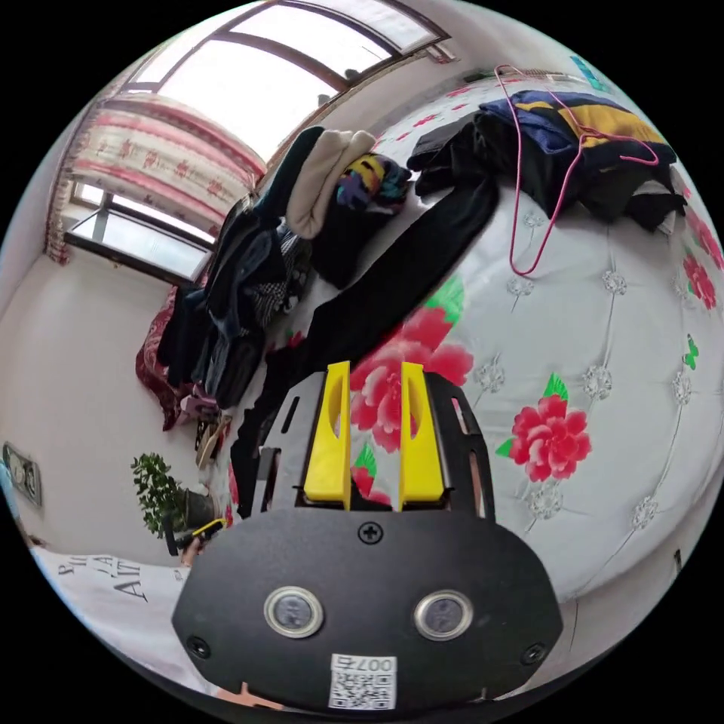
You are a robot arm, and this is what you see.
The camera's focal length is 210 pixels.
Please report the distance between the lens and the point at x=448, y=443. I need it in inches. 2.8 inches
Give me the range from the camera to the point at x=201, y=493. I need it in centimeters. 91.2 centimeters
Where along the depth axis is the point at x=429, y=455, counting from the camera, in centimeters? 6.9 centimeters
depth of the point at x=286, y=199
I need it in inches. 13.4 inches
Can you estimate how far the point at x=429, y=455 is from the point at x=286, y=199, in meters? 0.505 meters
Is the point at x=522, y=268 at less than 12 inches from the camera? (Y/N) Y
